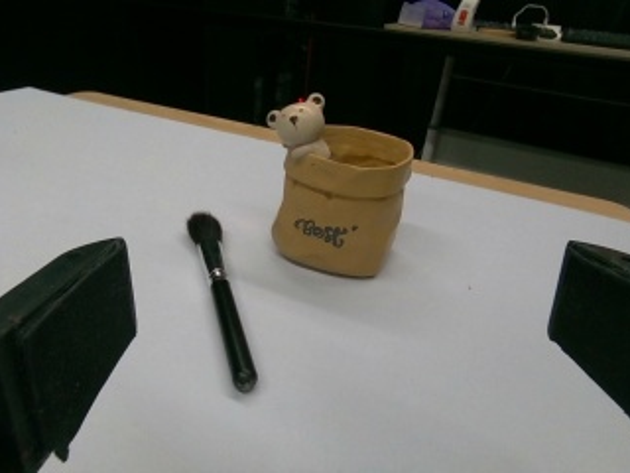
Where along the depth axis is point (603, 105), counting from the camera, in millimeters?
1419 mm.
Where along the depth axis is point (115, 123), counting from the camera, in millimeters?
512 mm.
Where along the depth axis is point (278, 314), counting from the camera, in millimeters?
243 mm.
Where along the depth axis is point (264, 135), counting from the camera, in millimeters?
568 mm.
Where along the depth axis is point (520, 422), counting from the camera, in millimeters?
194 mm.
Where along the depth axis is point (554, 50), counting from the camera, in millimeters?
958 mm.
